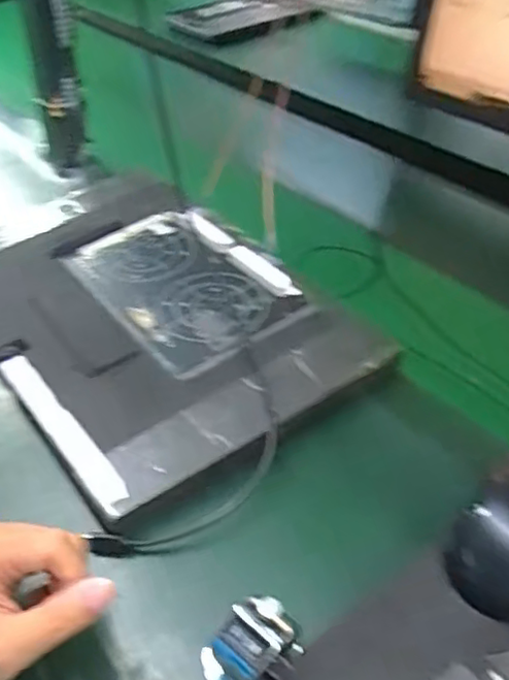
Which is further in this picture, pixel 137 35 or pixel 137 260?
pixel 137 35

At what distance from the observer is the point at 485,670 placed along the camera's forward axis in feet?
1.082

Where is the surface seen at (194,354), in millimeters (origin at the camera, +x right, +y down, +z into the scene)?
(-49, 14, 495)

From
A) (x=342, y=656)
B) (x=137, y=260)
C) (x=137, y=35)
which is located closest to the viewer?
(x=342, y=656)

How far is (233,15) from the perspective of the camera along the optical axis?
1236 mm

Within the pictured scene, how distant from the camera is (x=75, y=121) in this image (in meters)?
0.754

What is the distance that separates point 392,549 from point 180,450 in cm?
15.3

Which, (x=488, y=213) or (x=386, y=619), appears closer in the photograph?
(x=386, y=619)

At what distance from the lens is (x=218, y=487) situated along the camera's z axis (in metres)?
0.421

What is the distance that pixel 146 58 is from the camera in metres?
1.078

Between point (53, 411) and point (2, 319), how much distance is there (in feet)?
0.386

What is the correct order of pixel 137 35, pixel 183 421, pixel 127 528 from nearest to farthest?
pixel 127 528 → pixel 183 421 → pixel 137 35

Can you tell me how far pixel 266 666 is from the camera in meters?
0.312

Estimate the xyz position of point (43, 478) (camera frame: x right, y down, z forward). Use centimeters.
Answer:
(-15.3, 10.1, 43.9)

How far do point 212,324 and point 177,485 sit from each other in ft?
0.498

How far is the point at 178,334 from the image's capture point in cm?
51.3

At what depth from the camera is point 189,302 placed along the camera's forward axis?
54.3 cm

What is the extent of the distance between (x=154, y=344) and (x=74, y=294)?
0.096 metres

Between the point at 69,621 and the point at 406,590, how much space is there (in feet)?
0.612

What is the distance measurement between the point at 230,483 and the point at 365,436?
106mm

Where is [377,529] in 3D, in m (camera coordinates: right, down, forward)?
(0.079, 0.128, 0.430)

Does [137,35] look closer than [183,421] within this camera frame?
No

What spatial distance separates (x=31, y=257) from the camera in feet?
1.954
